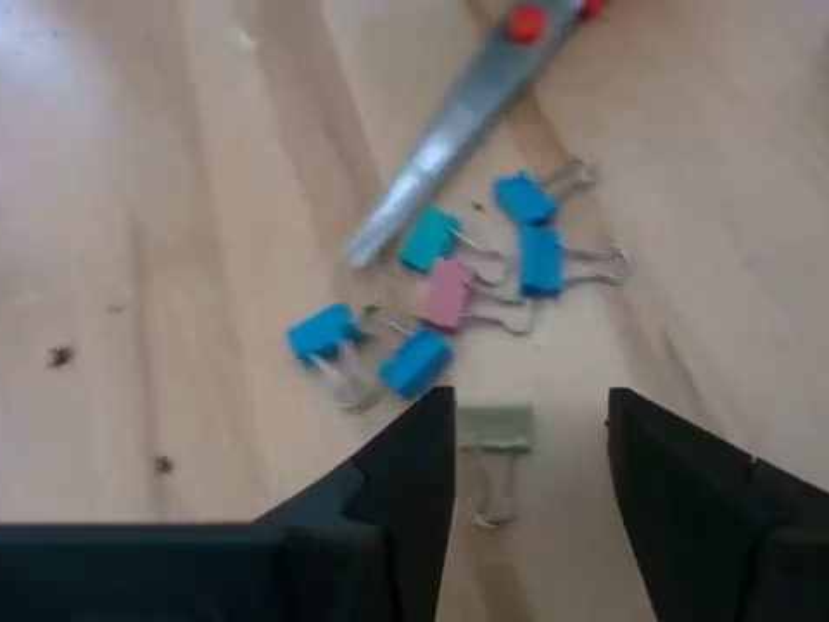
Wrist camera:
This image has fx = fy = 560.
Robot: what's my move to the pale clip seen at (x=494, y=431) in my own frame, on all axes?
Left 0.6 cm, then down 0.9 cm, then forward 0.7 cm.

